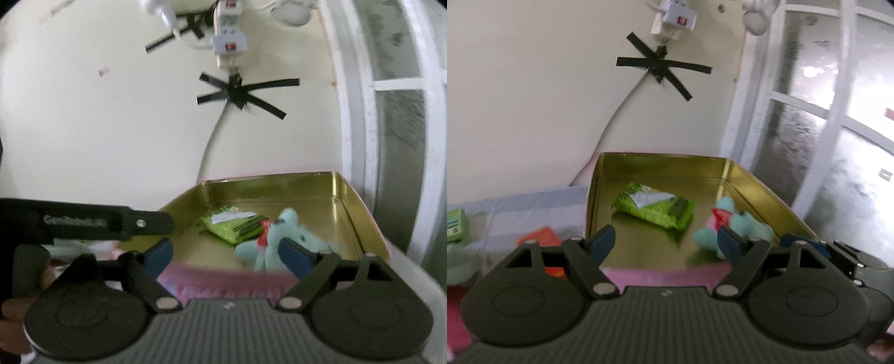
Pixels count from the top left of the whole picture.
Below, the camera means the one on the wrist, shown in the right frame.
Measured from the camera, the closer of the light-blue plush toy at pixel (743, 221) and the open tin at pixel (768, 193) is the light-blue plush toy.
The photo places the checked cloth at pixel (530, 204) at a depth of 31.7 centimeters.
